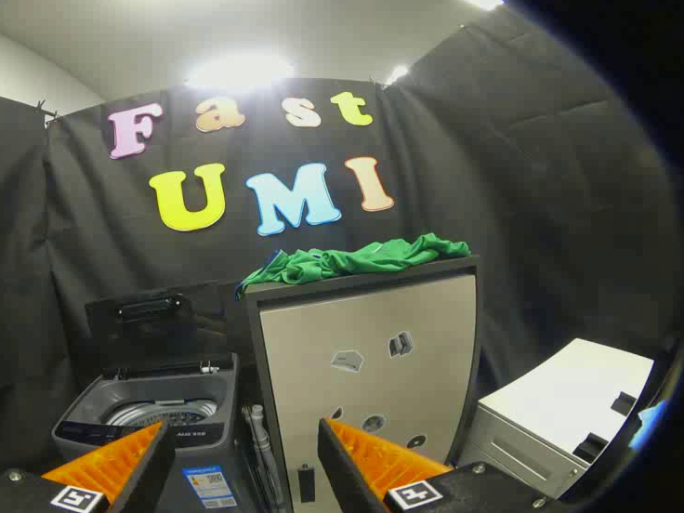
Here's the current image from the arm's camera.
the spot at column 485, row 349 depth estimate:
106.8 cm.
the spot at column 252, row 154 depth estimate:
123.6 cm.
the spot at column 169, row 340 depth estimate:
59.7 cm.
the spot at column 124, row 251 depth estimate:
96.5 cm.
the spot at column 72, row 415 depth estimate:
35.3 cm.
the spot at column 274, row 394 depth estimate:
40.5 cm.
